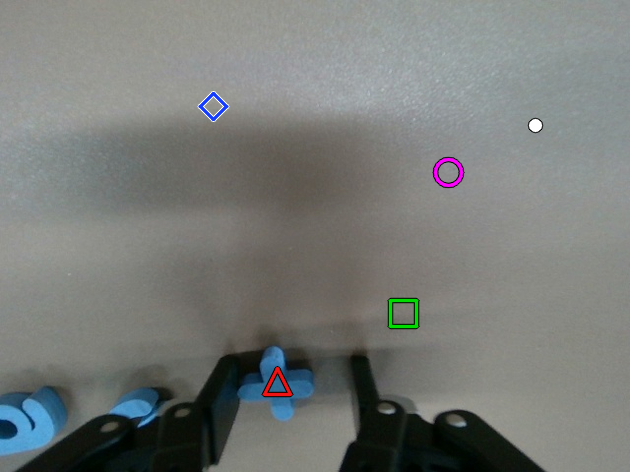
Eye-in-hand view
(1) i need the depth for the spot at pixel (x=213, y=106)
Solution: 12.7cm
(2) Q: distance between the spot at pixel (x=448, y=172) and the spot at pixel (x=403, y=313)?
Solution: 5.5cm
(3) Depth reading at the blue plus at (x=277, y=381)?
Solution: 14.6cm
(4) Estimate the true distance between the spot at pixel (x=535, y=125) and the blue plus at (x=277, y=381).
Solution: 13.0cm
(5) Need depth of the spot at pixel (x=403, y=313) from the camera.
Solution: 14.6cm
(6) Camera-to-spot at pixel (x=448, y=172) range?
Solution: 13.1cm
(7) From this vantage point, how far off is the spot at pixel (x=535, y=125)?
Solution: 12.7cm
